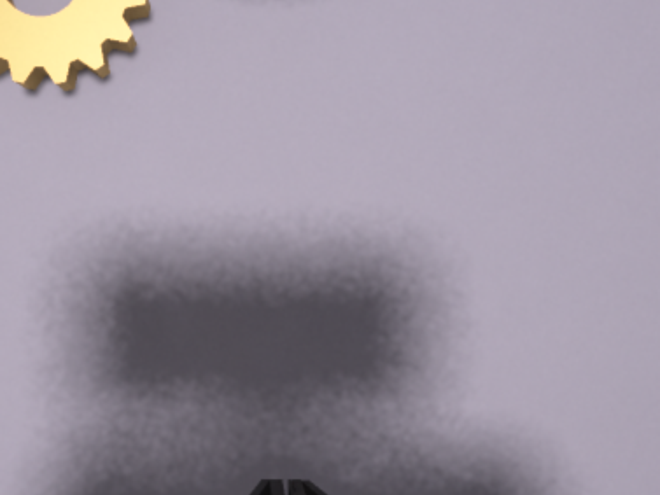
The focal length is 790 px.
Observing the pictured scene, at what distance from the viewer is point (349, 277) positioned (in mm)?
176

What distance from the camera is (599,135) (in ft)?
0.599

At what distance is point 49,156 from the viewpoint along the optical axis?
0.164 metres

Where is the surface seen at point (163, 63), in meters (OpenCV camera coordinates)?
(-0.036, -0.040, 0.166)

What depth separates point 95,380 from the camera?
16.8 cm

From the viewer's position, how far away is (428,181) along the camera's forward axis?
177 mm

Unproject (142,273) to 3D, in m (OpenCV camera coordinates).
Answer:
(-0.041, 0.006, 0.168)

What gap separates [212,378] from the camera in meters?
0.172

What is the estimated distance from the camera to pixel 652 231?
0.186 meters

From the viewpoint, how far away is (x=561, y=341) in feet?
0.604

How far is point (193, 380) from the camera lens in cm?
17.1

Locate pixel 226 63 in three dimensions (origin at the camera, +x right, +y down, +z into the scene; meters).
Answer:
(-0.023, -0.040, 0.169)
